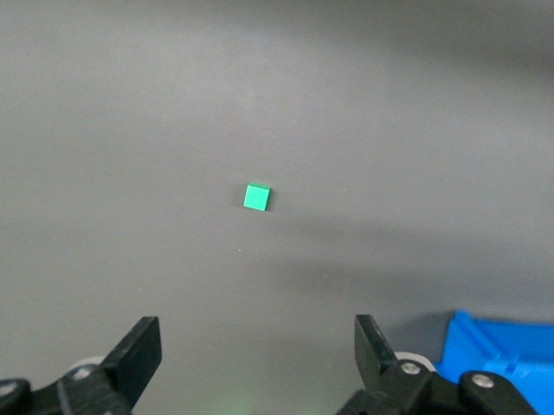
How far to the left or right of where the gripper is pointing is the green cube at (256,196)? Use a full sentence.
The lateral shift required before the jaws line up with the green cube at (256,196) is 2.8 cm left.

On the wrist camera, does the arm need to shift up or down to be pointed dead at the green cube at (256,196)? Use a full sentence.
In the wrist camera image, pointing straight at the green cube at (256,196) requires the gripper to move up.

